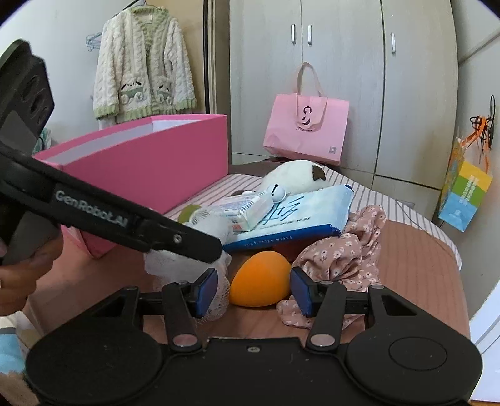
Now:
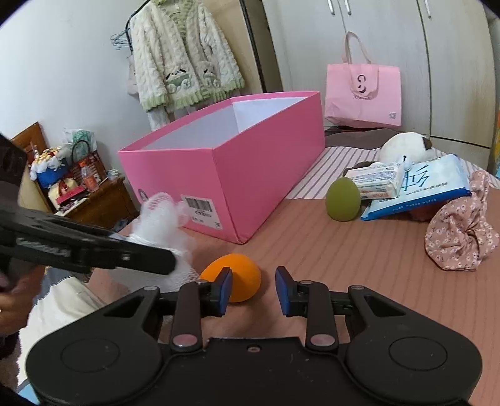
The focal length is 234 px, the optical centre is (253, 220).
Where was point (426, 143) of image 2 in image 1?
[315, 173]
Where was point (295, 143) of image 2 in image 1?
[174, 166]
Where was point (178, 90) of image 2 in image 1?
[130, 102]
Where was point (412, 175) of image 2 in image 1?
[282, 208]
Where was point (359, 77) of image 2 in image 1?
[305, 109]
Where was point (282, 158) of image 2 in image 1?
[150, 180]
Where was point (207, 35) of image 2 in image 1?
[171, 51]
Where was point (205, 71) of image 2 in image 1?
[160, 86]
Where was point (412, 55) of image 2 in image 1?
[367, 90]
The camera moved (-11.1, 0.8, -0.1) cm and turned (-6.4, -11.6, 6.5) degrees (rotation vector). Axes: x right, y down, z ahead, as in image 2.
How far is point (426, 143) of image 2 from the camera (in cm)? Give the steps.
Same point in image 1: (315, 173)
Lens distortion: too large to triangulate
Depth by eye ≈ 22.5 cm
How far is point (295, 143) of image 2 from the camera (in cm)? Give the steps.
Same point in image 1: (174, 166)
Lens distortion: too large to triangulate
Depth by eye ≈ 29.9 cm
